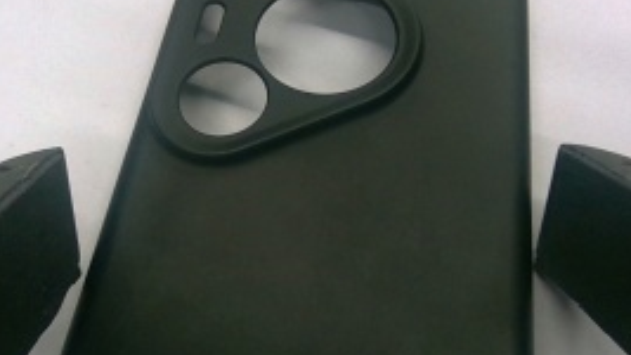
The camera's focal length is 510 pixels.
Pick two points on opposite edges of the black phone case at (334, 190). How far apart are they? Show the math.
True span ≈ 7.3 cm
Edge pixels: (116, 189), (527, 191)
Apparent span = √((527 − 116)² + (191 − 189)²) = 411 px
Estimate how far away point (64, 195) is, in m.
0.083
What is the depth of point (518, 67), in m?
0.098
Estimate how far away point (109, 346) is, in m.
0.083
